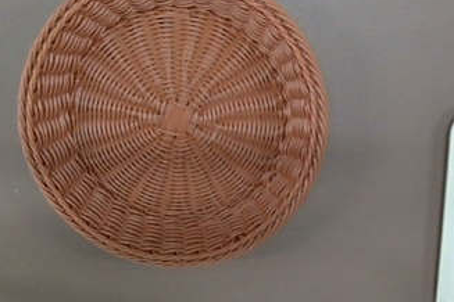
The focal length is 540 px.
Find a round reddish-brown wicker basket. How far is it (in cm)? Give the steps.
Pixel: (175, 105)
Opposite edges: (20, 113), (326, 113)
Apparent size = 326 - 20 = 306 px
Actual size ~ 28.8 cm
Depth = focal length * actual size / apparent size = 540 * 28.8 / 306 = 50.8 cm
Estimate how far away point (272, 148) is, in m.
0.56
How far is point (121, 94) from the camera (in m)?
0.54
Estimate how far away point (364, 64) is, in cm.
56.3
